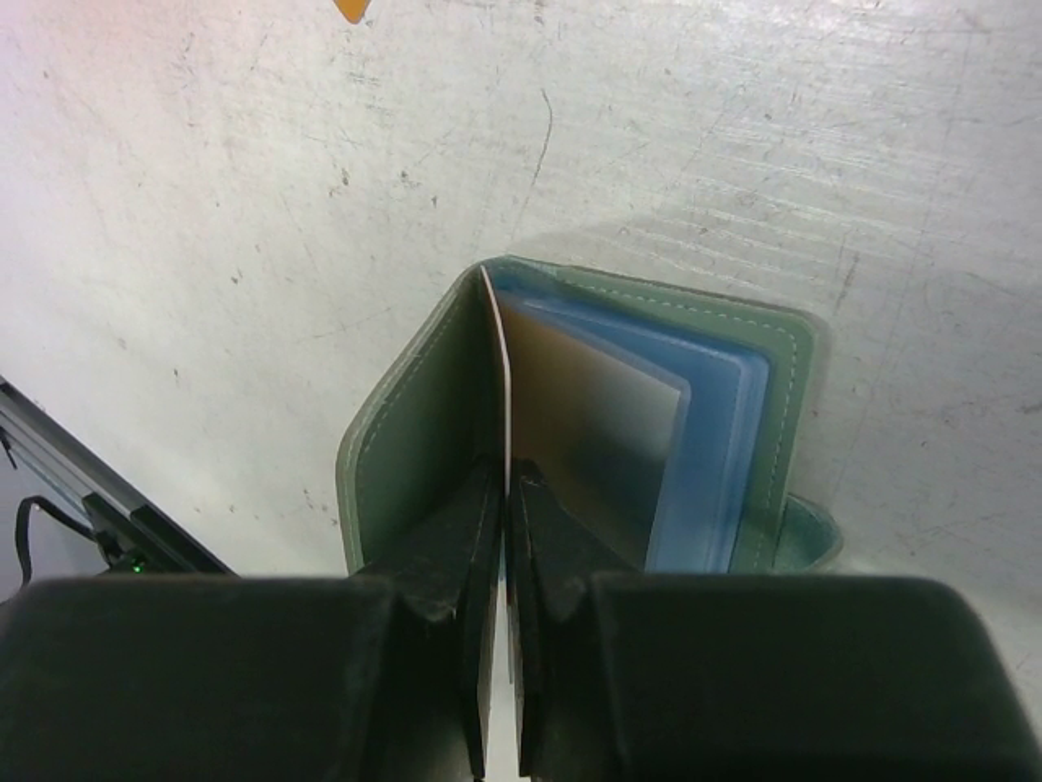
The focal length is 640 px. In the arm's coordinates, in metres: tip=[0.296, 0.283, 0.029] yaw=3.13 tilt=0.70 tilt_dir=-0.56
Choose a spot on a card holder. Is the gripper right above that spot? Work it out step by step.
Card holder: pixel (432, 416)
Spot straight below the gripper: (533, 445)
Error right in the picture ≈ -0.010 m
Error up in the picture ≈ 0.017 m
Picture right, in the arm's axes = (cos(yaw), sin(yaw)) = (cos(3.13), sin(3.13)) = (-1.000, 0.012)
Picture up, in the arm's axes = (-sin(yaw), cos(yaw)) = (-0.012, -1.000)
Move = error right × picture right + error up × picture up = -0.010 × (-1.000, 0.012) + 0.017 × (-0.012, -1.000) = (0.010, -0.017) m
Goal = tip + move = (0.296, 0.283) + (0.010, -0.017) = (0.306, 0.266) m
Distance to move = √(0.010² + (-0.017)²) = 0.01972 m
Lined up (within 0.02 m)? 0.01972 < 0.02, so yes
